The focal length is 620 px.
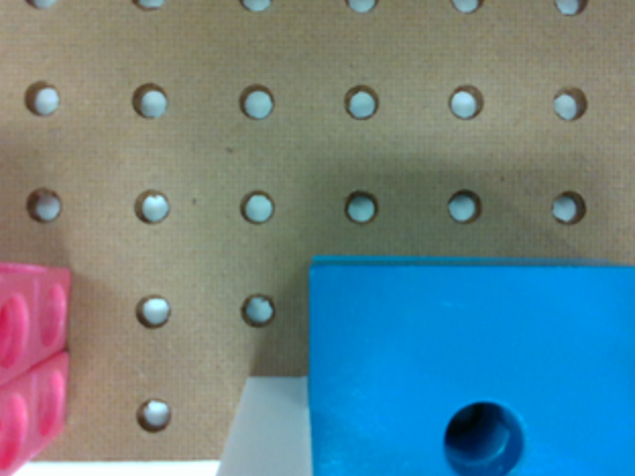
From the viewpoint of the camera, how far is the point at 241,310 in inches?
5.87

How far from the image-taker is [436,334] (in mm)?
118

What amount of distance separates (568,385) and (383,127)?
69 mm

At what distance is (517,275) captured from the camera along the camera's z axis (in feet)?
0.385

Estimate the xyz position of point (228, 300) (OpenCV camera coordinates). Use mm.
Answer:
(-21, 15, 149)

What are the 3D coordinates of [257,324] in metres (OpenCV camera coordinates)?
(-0.014, 0.021, 0.151)

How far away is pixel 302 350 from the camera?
0.149m

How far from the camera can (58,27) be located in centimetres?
14.6

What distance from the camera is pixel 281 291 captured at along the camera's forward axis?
0.488 feet

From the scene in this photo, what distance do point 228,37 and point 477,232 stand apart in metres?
0.075

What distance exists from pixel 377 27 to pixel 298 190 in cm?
4.3

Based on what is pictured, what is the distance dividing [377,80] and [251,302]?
0.061m

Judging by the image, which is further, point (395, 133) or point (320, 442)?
point (395, 133)

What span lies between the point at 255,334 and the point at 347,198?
0.039 m

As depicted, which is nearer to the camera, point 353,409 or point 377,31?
point 353,409

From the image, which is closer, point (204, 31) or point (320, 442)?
point (320, 442)

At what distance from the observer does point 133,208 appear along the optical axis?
0.147 m

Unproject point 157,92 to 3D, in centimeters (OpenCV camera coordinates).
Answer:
(-3.8, -3.5, 14.9)

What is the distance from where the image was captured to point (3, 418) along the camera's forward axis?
11.8cm

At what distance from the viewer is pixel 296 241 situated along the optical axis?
0.149 metres

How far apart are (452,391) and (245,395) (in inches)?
1.84
